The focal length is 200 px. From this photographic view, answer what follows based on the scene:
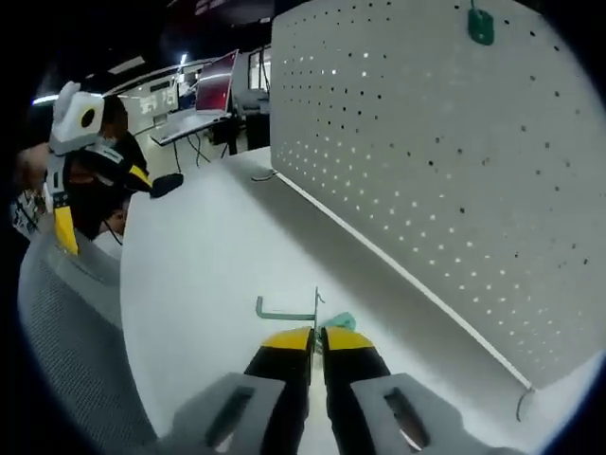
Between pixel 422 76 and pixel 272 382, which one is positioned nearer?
pixel 272 382

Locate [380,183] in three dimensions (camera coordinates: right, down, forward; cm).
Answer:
(8.0, -6.1, 23.4)

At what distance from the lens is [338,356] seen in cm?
7.2

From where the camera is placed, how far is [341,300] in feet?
0.743

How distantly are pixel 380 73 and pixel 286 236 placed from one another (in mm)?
257

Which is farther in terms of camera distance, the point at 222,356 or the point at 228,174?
the point at 228,174

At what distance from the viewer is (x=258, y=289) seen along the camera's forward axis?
230 mm

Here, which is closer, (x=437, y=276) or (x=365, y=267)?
(x=437, y=276)

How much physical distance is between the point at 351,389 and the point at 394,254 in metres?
0.231

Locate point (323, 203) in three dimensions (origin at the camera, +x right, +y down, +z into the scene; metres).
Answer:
(0.013, -0.051, 0.346)

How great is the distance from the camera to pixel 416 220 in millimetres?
212

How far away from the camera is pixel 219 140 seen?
2.901m

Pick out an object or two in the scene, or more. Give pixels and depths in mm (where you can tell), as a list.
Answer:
- board (426, 142): 163 mm
- green wire hook (286, 317)

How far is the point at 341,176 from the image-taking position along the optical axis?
28.4 cm

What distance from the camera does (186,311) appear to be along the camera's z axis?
0.192 metres

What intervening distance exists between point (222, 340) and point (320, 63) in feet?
1.229

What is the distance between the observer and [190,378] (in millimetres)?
134

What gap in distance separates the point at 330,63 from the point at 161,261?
1.245 feet
